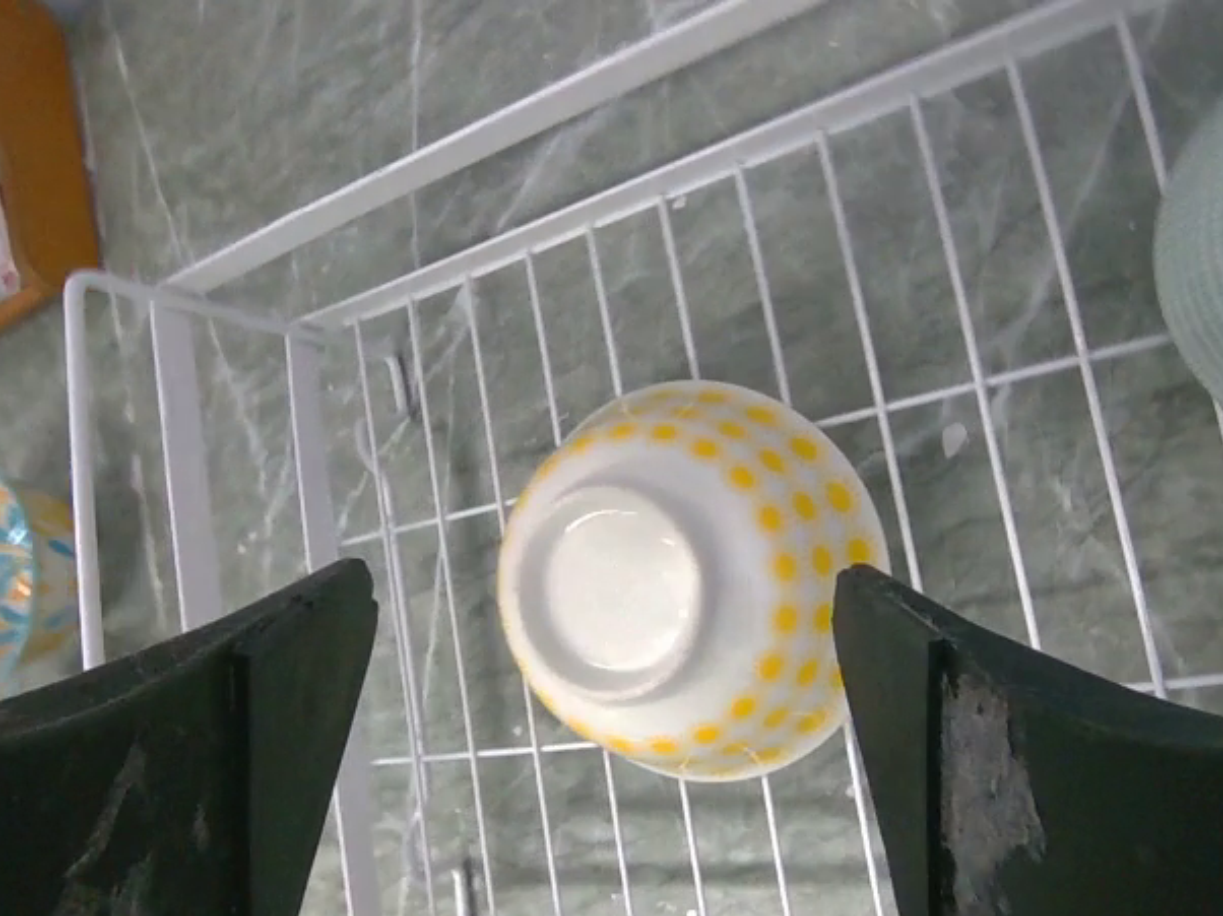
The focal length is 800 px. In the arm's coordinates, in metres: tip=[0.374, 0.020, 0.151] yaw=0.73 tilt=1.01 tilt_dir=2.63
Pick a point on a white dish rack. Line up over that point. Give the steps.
White dish rack: pixel (80, 449)
Spot straight below the gripper: (709, 560)
Gap right in the image ≈ -0.174 m
Gap up in the image ≈ 0.029 m
Image right, in the arm's axes = (cos(yaw), sin(yaw)) = (cos(0.73), sin(0.73)) = (0.745, 0.667)
Image up, in the arm's axes = (-sin(yaw), cos(yaw)) = (-0.667, 0.745)
Move = gap right × image right + gap up × image up = -0.174 × (0.745, 0.667) + 0.029 × (-0.667, 0.745) = (-0.149, -0.094) m
Goal = tip + move = (0.374, 0.020) + (-0.149, -0.094) = (0.225, -0.074) m
Distance to move = √((-0.149)² + (-0.094)²) = 0.176 m
Lined up before moving (within 0.02 m)? 0.176 ≥ 0.02, so no
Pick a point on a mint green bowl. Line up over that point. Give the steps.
Mint green bowl: pixel (1217, 244)
Spot straight below the gripper: (709, 560)
Gap right in the image ≈ 0.107 m
Gap up in the image ≈ 0.070 m
Image right, in the arm's axes = (cos(yaw), sin(yaw)) = (cos(0.73), sin(0.73)) = (0.745, 0.667)
Image up, in the arm's axes = (-sin(yaw), cos(yaw)) = (-0.667, 0.745)
Move = gap right × image right + gap up × image up = 0.107 × (0.745, 0.667) + 0.070 × (-0.667, 0.745) = (0.033, 0.124) m
Goal = tip + move = (0.374, 0.020) + (0.033, 0.124) = (0.407, 0.144) m
Distance to move = √(0.033² + 0.124²) = 0.128 m
Lined up before moving (within 0.02 m)? 0.128 ≥ 0.02, so no
